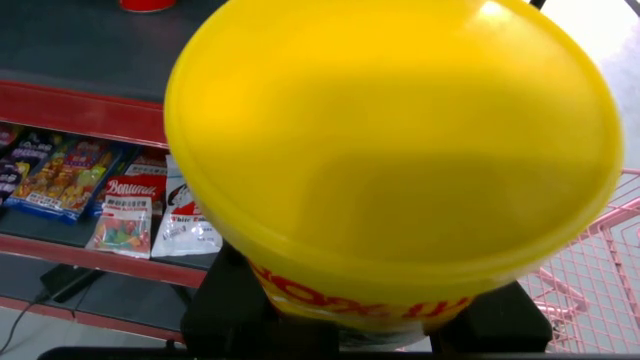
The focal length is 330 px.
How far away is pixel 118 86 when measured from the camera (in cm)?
29.2

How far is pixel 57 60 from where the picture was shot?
12.43 inches

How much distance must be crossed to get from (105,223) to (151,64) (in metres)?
0.467

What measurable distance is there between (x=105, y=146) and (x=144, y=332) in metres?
0.568

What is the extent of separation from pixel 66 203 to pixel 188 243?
0.892 ft

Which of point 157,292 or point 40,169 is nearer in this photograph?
point 40,169

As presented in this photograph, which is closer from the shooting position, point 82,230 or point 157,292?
point 82,230

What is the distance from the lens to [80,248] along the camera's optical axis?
64.1cm

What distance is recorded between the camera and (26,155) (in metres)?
0.747

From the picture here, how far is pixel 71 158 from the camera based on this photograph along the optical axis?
722 millimetres

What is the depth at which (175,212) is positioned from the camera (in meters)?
0.652

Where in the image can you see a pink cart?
(591,290)

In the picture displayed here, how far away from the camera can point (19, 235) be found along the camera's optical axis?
2.127 feet

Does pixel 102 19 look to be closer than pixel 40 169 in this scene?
Yes

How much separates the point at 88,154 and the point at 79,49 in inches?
19.42

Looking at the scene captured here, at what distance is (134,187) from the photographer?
676 mm

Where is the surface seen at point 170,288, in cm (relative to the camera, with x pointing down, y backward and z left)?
(32.8, -99.1, 44.8)

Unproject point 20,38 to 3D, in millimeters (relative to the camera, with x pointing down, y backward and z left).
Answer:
(-148, -339, 309)
